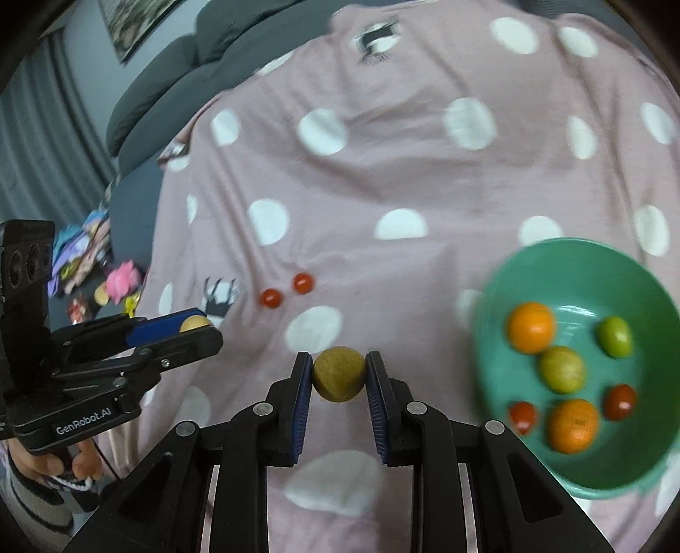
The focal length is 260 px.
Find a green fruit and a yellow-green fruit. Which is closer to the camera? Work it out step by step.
Green fruit: pixel (553, 363), depth ≈ 14.6 cm
Yellow-green fruit: pixel (338, 377), depth ≈ 10.6 cm
Compare the depths: 10.6 < 14.6
Answer: yellow-green fruit
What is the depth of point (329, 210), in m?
0.369
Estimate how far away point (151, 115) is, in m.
0.534
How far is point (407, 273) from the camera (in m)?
0.292
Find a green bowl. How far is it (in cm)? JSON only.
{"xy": [558, 283], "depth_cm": 17.7}
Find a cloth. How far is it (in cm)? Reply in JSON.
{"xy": [388, 163], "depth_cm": 31.3}
